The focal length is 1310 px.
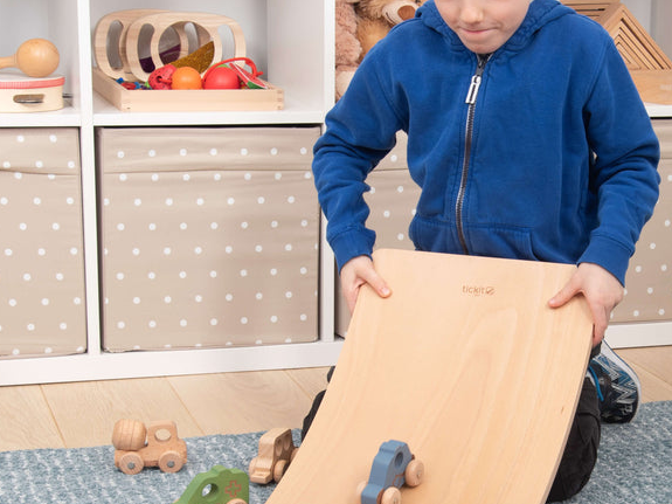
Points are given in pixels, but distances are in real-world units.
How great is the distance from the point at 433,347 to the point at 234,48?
0.78 metres

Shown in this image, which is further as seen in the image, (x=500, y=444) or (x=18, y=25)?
(x=18, y=25)

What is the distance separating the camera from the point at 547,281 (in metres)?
1.29

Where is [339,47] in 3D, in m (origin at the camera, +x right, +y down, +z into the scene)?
(0.01, -0.29, 1.90)

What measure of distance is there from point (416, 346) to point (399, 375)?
4 cm

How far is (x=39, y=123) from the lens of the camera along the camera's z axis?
1734mm

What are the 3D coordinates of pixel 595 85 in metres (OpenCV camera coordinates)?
(0.28, -0.18, 1.38)

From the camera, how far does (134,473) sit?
1.42m

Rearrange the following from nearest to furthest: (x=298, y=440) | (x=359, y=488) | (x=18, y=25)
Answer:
(x=359, y=488) → (x=298, y=440) → (x=18, y=25)

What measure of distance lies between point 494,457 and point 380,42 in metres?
0.49

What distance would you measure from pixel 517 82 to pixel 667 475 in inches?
18.1

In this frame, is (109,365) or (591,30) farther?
(109,365)

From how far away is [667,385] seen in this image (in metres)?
1.76

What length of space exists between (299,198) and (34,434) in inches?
18.8

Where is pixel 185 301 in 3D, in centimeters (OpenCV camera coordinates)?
(-20, 7, 182)

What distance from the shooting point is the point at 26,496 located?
1.37 metres

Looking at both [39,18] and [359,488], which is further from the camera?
[39,18]

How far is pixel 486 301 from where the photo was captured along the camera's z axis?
131 centimetres

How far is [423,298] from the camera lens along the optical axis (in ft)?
4.43

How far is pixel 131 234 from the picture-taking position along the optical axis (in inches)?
70.1

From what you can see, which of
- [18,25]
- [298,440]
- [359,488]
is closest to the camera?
[359,488]

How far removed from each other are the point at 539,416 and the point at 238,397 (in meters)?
0.60

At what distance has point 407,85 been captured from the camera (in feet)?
4.71
